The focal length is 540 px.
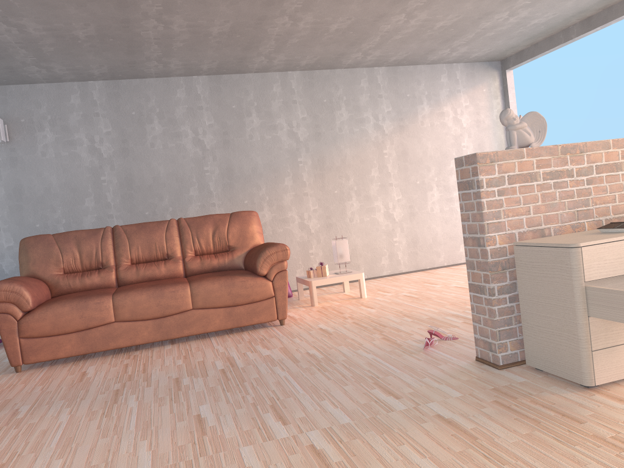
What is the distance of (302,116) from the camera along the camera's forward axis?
6126 mm

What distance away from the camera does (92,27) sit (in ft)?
13.5

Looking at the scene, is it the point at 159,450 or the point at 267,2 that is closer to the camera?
the point at 159,450

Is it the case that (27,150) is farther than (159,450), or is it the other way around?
(27,150)

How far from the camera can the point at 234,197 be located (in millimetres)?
5922

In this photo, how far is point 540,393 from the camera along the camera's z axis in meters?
2.27

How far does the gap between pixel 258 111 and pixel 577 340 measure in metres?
4.49

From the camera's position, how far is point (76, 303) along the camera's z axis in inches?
153

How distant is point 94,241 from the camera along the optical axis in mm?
4614

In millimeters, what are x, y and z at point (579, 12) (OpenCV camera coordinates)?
(2589, -2141, 5224)

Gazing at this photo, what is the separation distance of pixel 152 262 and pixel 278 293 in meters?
1.21

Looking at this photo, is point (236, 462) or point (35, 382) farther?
point (35, 382)

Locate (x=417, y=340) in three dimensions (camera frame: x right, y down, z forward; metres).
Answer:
(0.65, 0.66, 3.36)

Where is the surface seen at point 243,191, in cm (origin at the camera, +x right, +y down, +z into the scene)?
(-75, -47, 595)

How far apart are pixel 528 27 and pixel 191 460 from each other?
527 cm

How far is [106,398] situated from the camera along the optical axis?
2.94 metres

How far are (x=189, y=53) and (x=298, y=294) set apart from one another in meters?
2.54

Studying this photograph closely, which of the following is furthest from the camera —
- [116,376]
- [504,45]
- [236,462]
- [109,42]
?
[504,45]

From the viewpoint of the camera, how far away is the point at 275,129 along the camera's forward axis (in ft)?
19.8

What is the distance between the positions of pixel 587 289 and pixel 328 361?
4.85ft

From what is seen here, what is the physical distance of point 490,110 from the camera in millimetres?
6784

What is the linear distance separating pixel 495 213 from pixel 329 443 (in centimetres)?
135

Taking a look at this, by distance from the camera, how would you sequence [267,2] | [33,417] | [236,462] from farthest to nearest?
[267,2]
[33,417]
[236,462]
